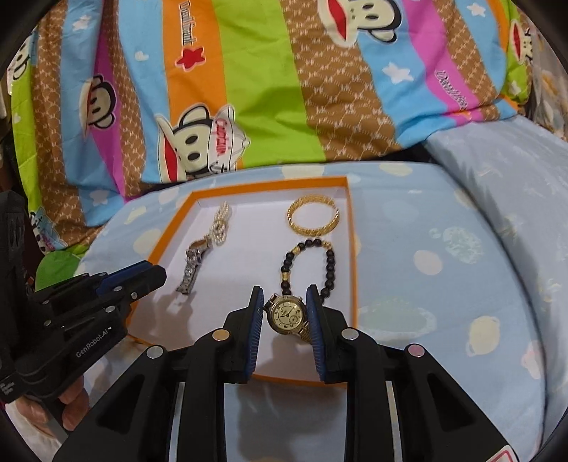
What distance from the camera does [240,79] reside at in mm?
346

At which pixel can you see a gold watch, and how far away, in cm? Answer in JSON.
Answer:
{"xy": [287, 312], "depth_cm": 11.1}

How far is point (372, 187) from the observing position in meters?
0.258

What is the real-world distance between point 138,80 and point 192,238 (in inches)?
16.71

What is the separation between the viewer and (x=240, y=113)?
372 millimetres

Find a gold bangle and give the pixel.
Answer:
[312,215]

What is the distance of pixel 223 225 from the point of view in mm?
253

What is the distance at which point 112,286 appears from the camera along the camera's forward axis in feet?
0.377

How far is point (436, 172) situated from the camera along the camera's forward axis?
261mm

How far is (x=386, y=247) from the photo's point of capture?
194 mm

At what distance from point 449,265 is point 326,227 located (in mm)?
129

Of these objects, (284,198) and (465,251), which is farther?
(284,198)

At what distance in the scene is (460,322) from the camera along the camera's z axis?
0.409 feet

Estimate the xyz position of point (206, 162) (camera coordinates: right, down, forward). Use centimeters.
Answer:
(-15.4, -14.9, 39.4)

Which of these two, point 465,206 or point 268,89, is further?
point 268,89

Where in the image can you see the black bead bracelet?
(320, 263)

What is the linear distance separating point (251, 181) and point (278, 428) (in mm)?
300

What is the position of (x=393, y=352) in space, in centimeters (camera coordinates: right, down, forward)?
(4.0, 4.2, 6.6)

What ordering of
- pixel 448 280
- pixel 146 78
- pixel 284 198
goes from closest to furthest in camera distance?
pixel 448 280 < pixel 284 198 < pixel 146 78

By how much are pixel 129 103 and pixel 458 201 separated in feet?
2.400
